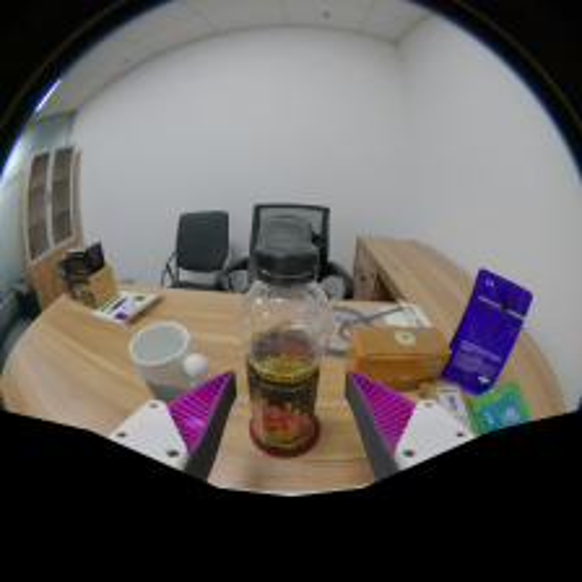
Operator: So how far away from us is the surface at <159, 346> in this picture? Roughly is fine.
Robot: 0.28m
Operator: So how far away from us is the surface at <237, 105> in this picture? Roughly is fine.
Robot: 1.18m
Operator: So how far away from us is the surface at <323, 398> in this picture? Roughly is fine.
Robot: 0.29m
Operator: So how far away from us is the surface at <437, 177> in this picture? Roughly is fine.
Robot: 1.00m
